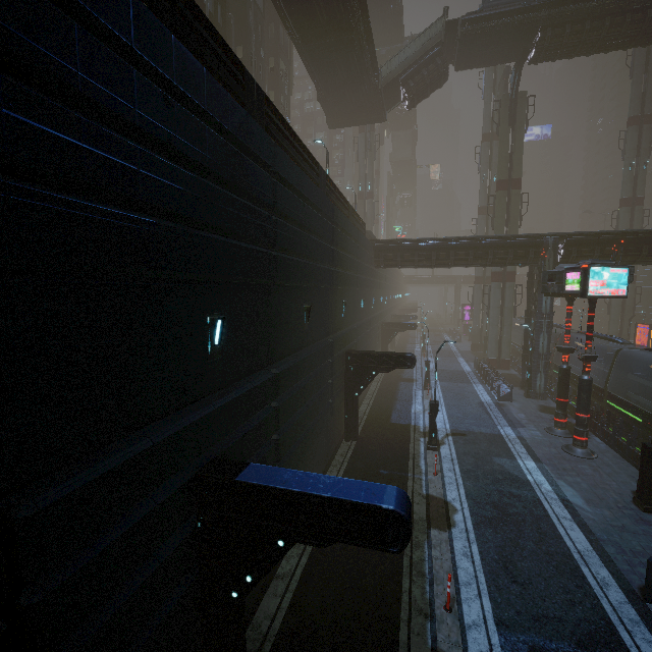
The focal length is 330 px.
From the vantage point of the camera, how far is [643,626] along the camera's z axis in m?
7.94

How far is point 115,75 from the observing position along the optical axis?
397cm

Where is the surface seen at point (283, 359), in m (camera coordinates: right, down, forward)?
(-1.34, 1.05, 10.34)

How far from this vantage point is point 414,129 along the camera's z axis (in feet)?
223

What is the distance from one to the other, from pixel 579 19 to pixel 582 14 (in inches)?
17.7

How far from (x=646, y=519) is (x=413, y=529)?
8541mm

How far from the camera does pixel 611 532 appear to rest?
11047 millimetres

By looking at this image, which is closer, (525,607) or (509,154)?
(525,607)

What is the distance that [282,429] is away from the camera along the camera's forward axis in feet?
31.5

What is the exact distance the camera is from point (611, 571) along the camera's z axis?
9.51 meters

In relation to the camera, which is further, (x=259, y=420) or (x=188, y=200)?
(x=259, y=420)

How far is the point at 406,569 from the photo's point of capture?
9.52 m

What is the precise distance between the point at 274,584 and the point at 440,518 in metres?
6.14

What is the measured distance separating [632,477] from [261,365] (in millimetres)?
17220

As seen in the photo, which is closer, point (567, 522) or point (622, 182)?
point (567, 522)

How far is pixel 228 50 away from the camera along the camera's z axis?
7.08 meters

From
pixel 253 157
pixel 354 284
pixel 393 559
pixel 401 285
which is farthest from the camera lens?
pixel 401 285

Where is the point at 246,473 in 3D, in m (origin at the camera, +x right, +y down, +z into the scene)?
(-1.37, 2.53, 5.60)

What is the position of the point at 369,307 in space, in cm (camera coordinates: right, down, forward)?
(357, -155, 2688)

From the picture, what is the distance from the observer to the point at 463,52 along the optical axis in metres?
28.9

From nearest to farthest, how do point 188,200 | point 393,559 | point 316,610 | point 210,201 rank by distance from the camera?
point 188,200 < point 210,201 < point 316,610 < point 393,559

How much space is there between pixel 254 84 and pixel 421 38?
29.3 m

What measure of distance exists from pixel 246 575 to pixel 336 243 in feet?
40.4
